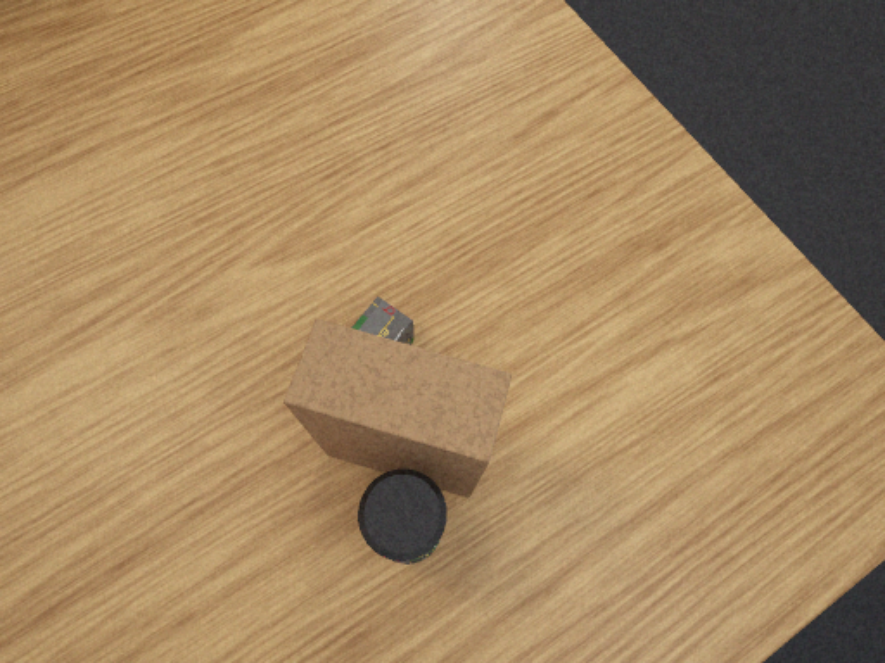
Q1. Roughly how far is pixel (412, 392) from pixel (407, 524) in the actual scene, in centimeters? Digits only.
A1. 8.0

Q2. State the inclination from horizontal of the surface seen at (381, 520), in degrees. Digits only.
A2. 0

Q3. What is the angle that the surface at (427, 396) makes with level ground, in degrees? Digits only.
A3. 0

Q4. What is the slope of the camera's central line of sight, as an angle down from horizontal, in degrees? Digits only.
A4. 69

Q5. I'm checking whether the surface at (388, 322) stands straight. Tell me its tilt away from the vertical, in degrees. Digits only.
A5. 90

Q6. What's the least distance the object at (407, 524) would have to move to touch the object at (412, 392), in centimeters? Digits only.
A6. 0.9

